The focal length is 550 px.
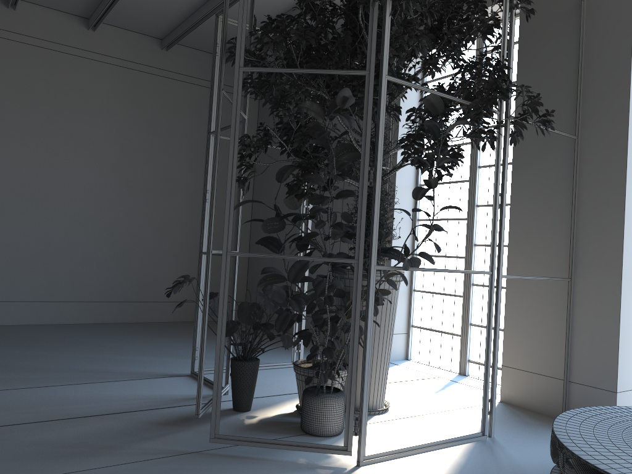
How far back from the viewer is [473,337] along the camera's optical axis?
5.80 metres

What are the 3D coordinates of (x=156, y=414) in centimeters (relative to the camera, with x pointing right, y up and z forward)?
(-112, -124, 384)

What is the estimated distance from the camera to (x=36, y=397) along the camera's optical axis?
13.3 feet

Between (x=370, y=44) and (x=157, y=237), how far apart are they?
5.97 metres

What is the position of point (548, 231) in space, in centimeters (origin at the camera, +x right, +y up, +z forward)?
(193, 5, 455)

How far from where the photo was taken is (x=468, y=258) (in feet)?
19.3

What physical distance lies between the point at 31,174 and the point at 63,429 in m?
5.00

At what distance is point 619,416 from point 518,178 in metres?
2.30

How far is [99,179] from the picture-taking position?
7.88 metres

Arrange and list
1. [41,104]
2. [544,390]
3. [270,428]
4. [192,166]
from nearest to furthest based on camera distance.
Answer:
[270,428] < [544,390] < [41,104] < [192,166]

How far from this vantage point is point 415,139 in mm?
3989

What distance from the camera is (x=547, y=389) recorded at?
4461 millimetres

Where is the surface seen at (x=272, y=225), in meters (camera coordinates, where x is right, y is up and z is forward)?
(-0.33, 0.09, 4.13)

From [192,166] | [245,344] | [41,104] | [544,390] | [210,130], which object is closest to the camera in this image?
[245,344]

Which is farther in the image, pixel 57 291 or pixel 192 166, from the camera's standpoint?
pixel 192 166

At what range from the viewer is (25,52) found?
7327 millimetres

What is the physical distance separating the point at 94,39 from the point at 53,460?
6.57 m

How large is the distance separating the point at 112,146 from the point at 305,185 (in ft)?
16.8

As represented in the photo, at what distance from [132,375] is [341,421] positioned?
2226 millimetres

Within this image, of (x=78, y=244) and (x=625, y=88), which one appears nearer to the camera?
(x=625, y=88)

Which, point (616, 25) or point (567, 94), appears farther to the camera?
point (567, 94)

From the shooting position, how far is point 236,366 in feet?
13.1

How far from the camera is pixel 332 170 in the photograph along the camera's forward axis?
3.58 metres
